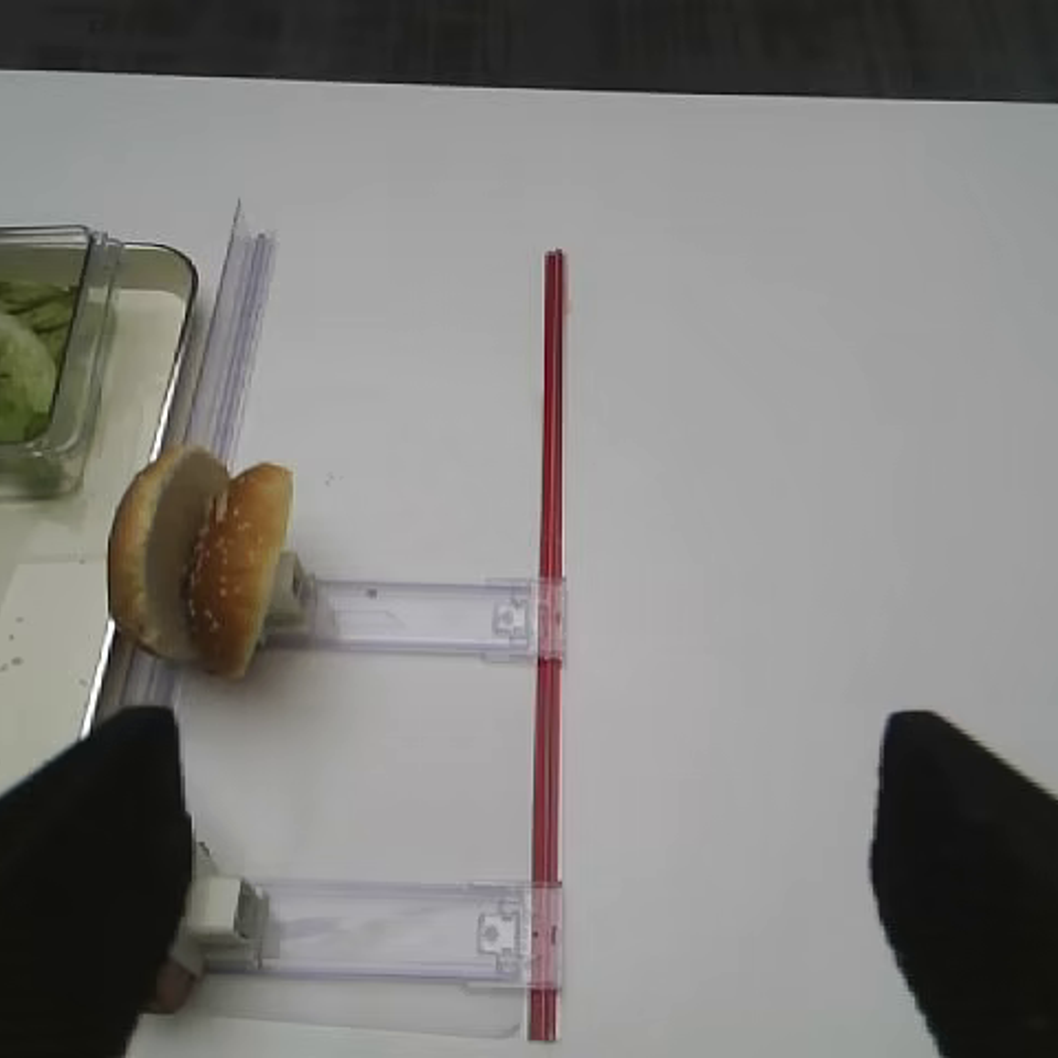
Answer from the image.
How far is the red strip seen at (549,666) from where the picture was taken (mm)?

approx. 475 millimetres

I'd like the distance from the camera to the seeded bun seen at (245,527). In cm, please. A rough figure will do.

approx. 41 centimetres

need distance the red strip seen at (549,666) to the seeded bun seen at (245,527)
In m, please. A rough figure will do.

approx. 0.15 metres

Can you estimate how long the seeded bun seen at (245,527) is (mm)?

approx. 82 millimetres

